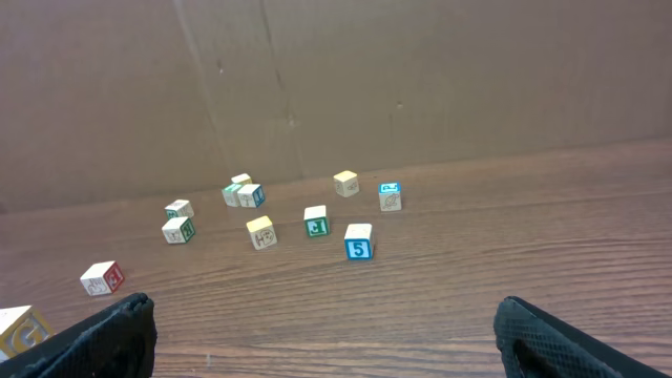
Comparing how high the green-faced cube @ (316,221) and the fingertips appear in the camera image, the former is higher.
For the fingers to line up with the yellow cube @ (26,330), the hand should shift 205 mm to the left.
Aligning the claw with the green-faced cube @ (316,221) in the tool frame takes 24 mm to the left and 157 mm down.
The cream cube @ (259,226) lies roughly 374 mm from the fingertips.
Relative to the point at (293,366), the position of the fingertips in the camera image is higher.
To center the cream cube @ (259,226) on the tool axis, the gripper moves 100 mm to the left and 165 mm down.
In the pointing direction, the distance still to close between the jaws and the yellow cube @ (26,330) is 92 mm.
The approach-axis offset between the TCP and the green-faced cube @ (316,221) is 322 mm.
